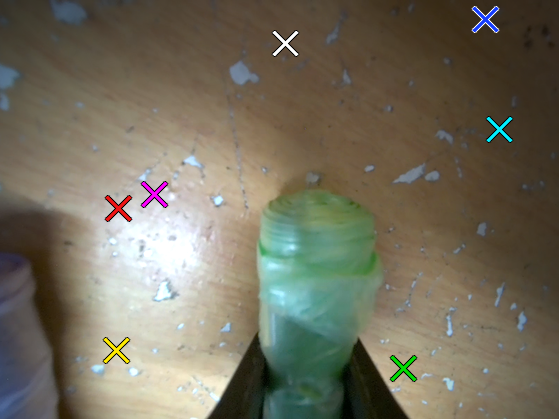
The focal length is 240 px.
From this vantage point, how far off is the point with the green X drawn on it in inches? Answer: 4.5 inches.
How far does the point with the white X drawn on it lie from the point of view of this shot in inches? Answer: 3.1 inches.
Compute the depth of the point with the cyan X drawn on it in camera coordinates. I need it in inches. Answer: 3.6 inches.
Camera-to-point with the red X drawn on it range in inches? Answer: 3.3 inches.
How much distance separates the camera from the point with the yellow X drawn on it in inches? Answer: 3.8 inches.
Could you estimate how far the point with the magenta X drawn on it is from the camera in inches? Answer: 3.3 inches.
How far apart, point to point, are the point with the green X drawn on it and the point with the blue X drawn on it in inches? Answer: 5.7 inches.
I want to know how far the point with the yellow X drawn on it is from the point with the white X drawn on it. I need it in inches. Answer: 4.8 inches.
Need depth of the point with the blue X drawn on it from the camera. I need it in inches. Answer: 3.2 inches.
